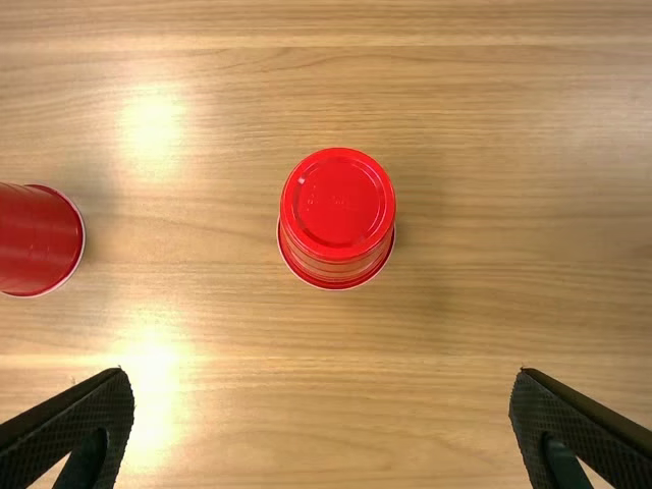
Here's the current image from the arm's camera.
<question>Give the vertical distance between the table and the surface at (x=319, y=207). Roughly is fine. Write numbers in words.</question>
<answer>eleven centimetres</answer>
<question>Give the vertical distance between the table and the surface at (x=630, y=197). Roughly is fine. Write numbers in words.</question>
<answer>zero centimetres</answer>
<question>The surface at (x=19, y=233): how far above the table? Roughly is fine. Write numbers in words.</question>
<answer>six centimetres</answer>
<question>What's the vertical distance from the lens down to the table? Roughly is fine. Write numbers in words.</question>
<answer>thirty-two centimetres</answer>
